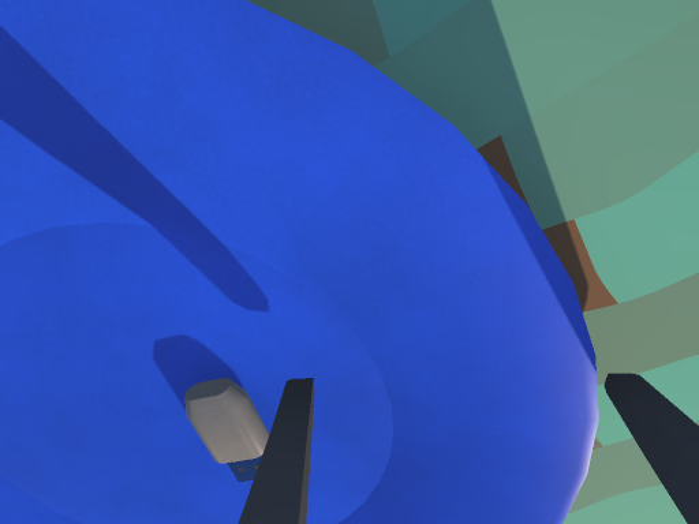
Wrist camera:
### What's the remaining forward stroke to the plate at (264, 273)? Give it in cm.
1.0 centimetres

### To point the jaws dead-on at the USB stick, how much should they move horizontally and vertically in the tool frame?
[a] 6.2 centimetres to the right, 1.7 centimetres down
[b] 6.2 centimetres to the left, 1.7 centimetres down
b

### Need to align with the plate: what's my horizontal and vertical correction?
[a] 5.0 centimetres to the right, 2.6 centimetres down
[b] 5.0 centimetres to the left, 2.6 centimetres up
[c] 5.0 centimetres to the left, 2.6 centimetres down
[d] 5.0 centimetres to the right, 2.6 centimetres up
b

